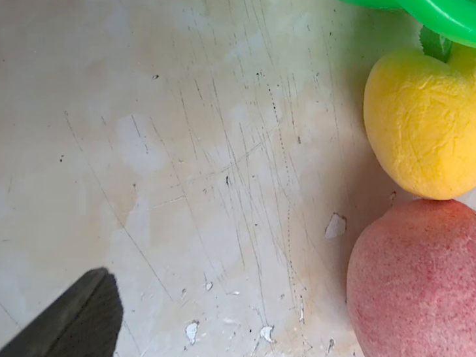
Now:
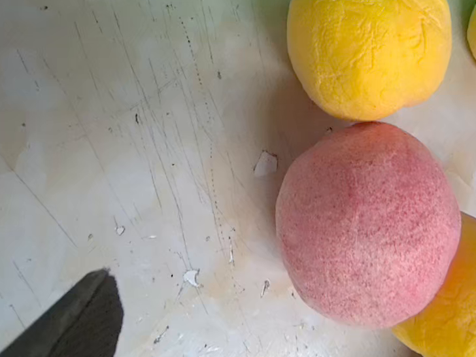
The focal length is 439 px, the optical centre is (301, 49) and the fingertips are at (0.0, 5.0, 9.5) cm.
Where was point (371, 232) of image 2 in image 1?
[448, 318]
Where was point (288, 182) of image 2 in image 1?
[363, 252]
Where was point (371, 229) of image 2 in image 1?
[449, 314]
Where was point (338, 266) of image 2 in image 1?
[414, 346]
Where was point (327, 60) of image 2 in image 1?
[409, 143]
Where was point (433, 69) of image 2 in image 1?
out of view
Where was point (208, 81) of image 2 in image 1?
[289, 145]
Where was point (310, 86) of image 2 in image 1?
[388, 162]
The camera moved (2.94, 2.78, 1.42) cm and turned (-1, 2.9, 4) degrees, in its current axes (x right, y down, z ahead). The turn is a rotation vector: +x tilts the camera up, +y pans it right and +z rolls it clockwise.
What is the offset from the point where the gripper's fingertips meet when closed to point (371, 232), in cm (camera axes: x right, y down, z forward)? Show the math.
In image 1: (448, 318)
Lens distortion: small
With the camera's turn undone = (448, 318) rotated by (1, -2.9, -4) degrees = (440, 293)
Disparity in x = 440 − 371 = 69 px
Pixels from centre = 440 − 301 = 139 px
Depth = (focal length × move right − pixels from centre × move ahead) ÷ disparity = (439 × 2.94 − 139 × 1.42) ÷ 69 = (1290.66 − 197.38) ÷ 69 = 1093.28 ÷ 69 = 15.8 cm
Right of the camera ≈ 2.5 cm
Down from the camera ≈ 6.2 cm
From the fingertips = (right, down, depth) − fingertips = (2.5, 6.2, 15.8) − (0.0, 5.0, 9.5) = (2.5, 1.2, 6.3) cm
Between the fingers? no
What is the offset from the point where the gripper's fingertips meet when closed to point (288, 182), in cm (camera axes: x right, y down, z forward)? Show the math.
In image 1: (363, 252)
Lens distortion: small
With the camera's turn undone = (363, 252) rotated by (1, -2.9, -4) degrees = (354, 238)
Disparity in x = 354 − 288 = 66 px
Pixels from centre = 354 − 301 = 53 px
Depth = (focal length × move right − pixels from centre × move ahead) ÷ disparity = (439 × 2.94 − 53 × 1.42) ÷ 66 = (1290.66 − 75.26) ÷ 66 = 1215.4 ÷ 66 = 18.4 cm
Right of the camera ≈ -0.6 cm
Down from the camera ≈ 5.2 cm
From the fingertips = (right, down, depth) − fingertips = (-0.6, 5.2, 18.4) − (0.0, 5.0, 9.5) = (-0.6, 0.2, 8.9) cm
Between the fingers? no
